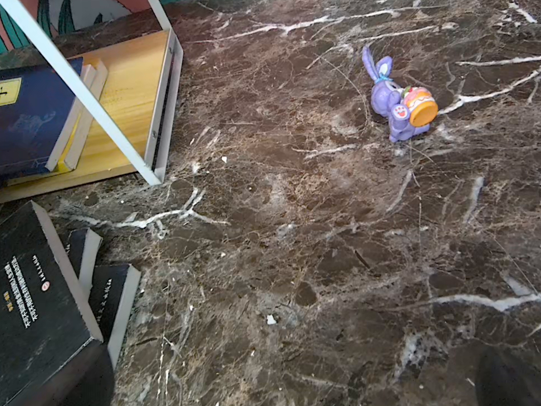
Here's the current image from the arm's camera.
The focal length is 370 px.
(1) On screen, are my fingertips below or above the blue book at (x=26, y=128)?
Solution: below
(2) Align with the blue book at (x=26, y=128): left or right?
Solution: left
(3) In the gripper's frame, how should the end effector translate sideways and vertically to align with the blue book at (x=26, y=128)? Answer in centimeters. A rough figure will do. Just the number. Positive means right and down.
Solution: [-27, 6]
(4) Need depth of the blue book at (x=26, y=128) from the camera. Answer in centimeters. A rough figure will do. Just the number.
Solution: 37
